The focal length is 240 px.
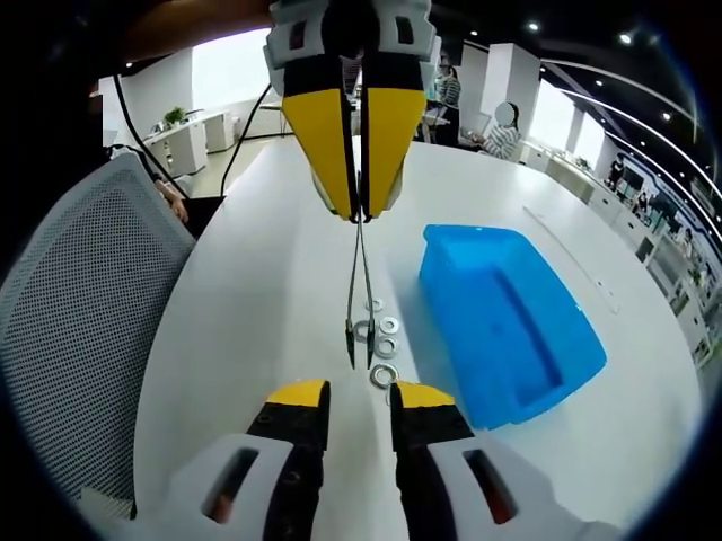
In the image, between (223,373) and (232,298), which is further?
(232,298)

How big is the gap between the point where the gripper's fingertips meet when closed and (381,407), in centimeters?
2.8

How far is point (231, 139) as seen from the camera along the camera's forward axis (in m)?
3.187

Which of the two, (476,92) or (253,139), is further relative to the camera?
(253,139)

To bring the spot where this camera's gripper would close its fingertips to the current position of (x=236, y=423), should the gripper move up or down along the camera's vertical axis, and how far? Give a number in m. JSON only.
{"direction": "down", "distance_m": 0.034}

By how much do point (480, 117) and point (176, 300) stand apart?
3.716m

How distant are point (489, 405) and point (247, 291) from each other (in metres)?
0.207

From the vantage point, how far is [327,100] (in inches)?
2.50

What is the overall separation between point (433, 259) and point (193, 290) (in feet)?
0.735

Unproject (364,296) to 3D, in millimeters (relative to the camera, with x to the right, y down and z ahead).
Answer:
(2, 19, 205)

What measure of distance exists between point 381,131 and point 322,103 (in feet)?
0.075

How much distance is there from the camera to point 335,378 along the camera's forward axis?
0.492ft

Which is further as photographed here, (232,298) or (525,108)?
(525,108)

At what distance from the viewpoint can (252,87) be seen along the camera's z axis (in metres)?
2.781

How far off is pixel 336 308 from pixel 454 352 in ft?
0.325

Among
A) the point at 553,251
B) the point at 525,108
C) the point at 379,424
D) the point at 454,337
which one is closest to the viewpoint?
the point at 379,424

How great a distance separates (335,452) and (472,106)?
4.632 metres

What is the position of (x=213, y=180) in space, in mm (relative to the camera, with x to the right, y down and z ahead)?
(-1690, -1074, 2178)

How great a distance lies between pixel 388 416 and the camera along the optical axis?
0.434 ft

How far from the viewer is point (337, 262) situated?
0.769ft

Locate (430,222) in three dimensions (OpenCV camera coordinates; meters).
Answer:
(0.092, -0.071, 0.309)

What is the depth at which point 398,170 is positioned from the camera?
72 millimetres

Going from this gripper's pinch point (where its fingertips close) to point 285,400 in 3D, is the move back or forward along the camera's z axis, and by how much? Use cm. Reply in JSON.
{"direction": "back", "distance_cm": 4.5}

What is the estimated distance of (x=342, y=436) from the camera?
0.396ft

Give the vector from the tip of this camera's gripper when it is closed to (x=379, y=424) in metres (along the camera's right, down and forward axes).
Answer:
(0.007, 0.032, 0.003)

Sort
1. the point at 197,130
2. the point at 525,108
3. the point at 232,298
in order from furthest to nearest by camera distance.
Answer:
the point at 525,108
the point at 197,130
the point at 232,298

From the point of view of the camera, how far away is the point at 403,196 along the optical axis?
0.361m
